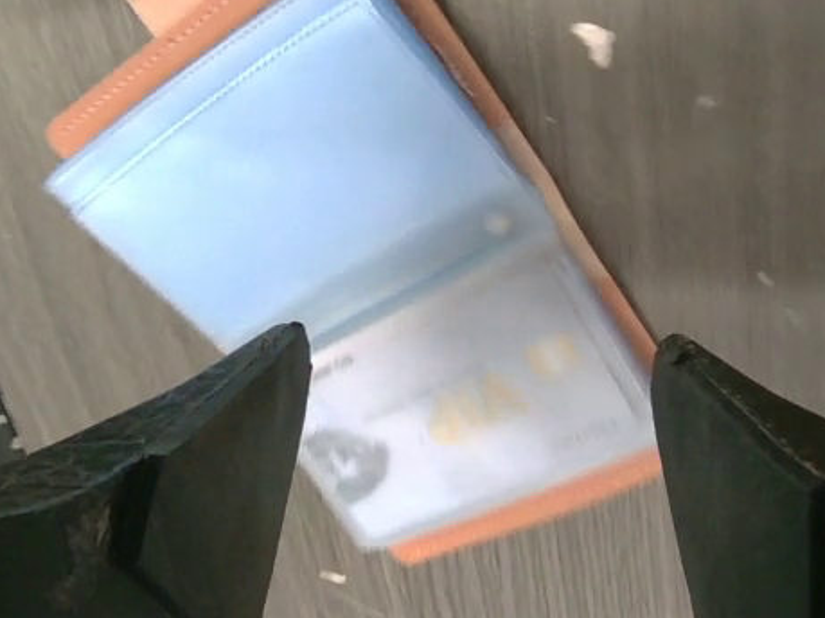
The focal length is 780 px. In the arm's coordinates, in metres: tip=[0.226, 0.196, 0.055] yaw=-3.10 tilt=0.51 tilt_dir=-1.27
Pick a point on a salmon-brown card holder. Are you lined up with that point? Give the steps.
Salmon-brown card holder: pixel (302, 81)
Where the gripper would land: (499, 277)
Error right in the image ≈ -0.040 m
Error up in the image ≈ 0.046 m
Image right, in the arm's axes = (cos(yaw), sin(yaw)) = (cos(-3.10), sin(-3.10)) = (-0.999, -0.042)
Image up, in the arm's axes = (-sin(yaw), cos(yaw)) = (0.042, -0.999)
Move = error right × image right + error up × image up = -0.040 × (-0.999, -0.042) + 0.046 × (0.042, -0.999) = (0.042, -0.044) m
New position = tip + move = (0.226, 0.196) + (0.042, -0.044) = (0.268, 0.152) m
Length of the move = √(0.042² + (-0.044)²) = 0.061 m
Lined up (within 0.02 m)? 0.061 ≥ 0.02, so no
